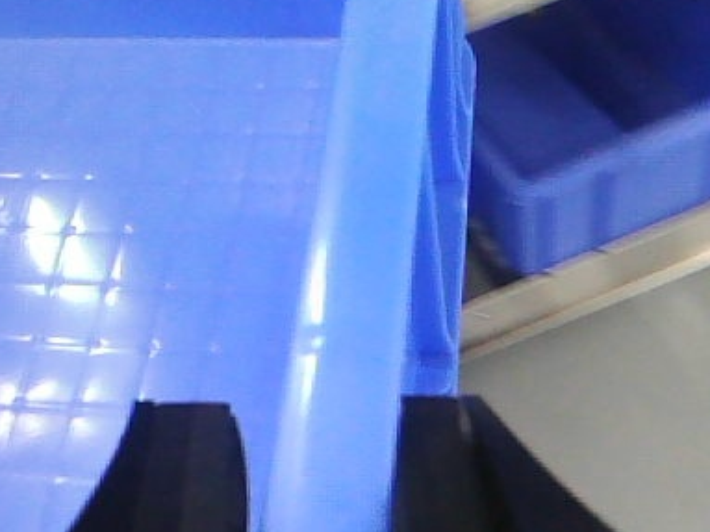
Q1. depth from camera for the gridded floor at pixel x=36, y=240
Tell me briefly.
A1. About 33.4 cm.

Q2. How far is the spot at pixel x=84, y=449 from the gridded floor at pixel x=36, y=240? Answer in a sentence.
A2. I get 8.5 cm.

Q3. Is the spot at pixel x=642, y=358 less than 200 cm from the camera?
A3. yes

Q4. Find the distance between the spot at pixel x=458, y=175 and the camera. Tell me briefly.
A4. 29.2 cm from the camera.

